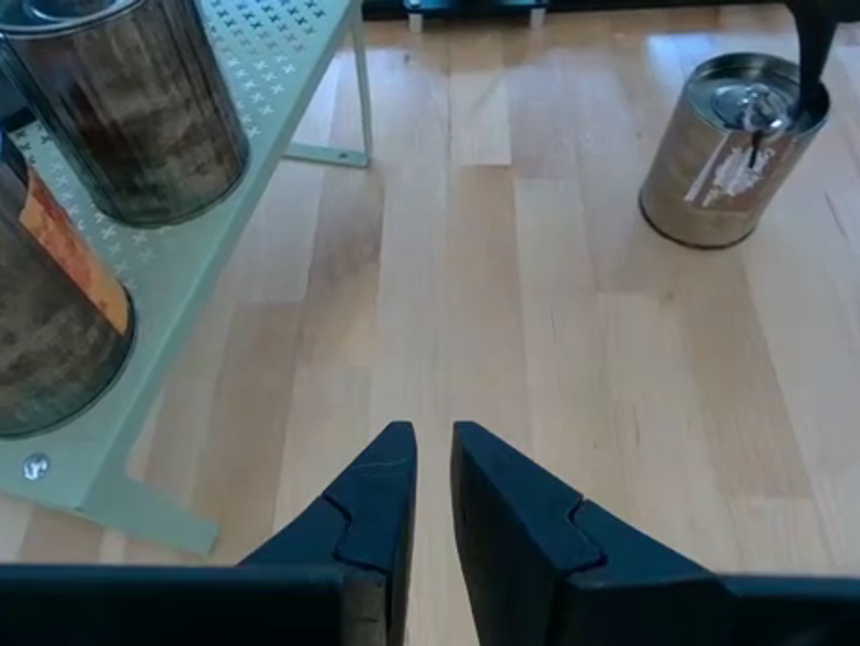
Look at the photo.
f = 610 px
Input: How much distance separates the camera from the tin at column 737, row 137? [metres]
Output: 0.328 metres
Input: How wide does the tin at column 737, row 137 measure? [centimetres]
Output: 7.3 centimetres
